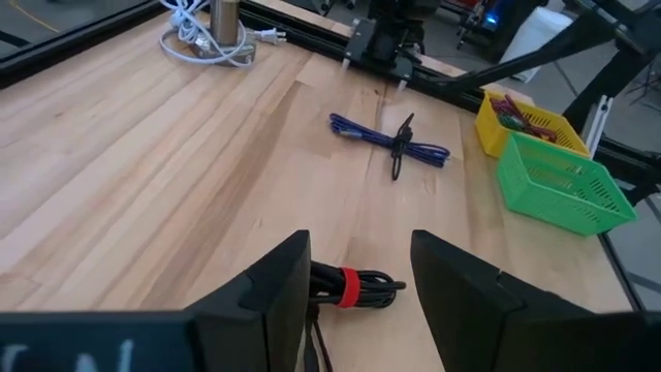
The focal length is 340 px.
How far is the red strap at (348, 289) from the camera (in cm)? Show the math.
Real span ≈ 3.0 cm
Edges: (348, 307), (350, 268)
Span in pixels = √((350 − 348)² + (307 − 268)²) = 39 px
Distance from the camera = focal length × real span ÷ span in pixels = 340 × 3.0 ÷ 39 = 26.2 cm
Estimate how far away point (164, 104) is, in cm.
39.2
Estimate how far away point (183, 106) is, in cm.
39.9
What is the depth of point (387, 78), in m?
0.608
